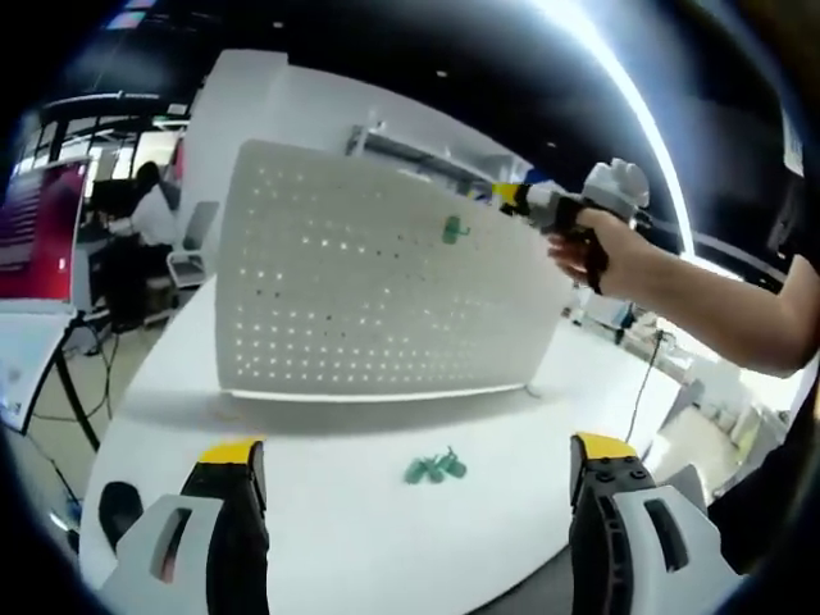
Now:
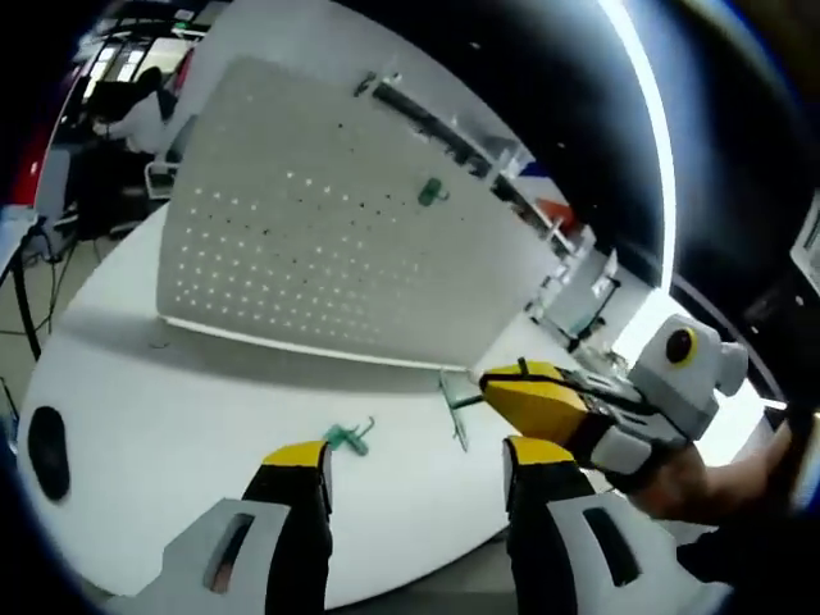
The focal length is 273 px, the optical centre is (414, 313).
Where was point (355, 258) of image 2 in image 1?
[400, 305]
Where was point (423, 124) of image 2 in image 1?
[418, 164]
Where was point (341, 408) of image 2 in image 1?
[418, 444]
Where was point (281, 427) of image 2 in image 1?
[364, 472]
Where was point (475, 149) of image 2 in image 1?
[475, 173]
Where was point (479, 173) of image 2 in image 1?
[485, 196]
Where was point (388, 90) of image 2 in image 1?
[378, 139]
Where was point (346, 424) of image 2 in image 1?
[425, 457]
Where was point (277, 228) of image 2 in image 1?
[324, 293]
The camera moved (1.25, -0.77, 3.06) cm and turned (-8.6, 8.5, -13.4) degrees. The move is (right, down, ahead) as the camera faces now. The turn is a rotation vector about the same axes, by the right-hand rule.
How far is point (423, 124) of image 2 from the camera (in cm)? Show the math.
Same point in image 1: (418, 164)
Lens distortion: too large to triangulate
Estimated depth ≈ 232.5 cm
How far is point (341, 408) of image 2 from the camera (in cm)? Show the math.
Same point in image 1: (418, 444)
Lens distortion: too large to triangulate
Estimated depth ≈ 37.9 cm
